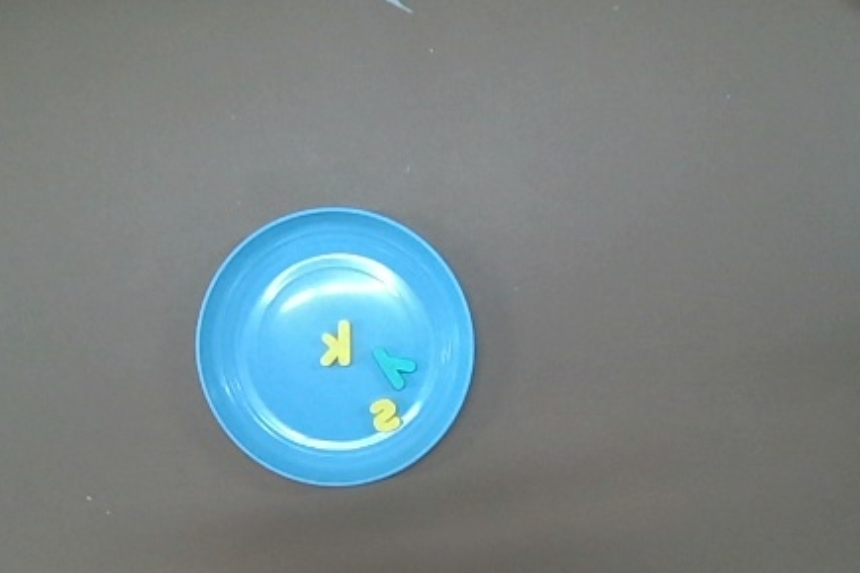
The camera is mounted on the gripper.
Edge to edge, how wide is the blue plate @ x=337, y=340?
~0.198 meters
Please tell me the depth of the blue plate @ x=337, y=340 as seen from the camera.
~0.558 meters
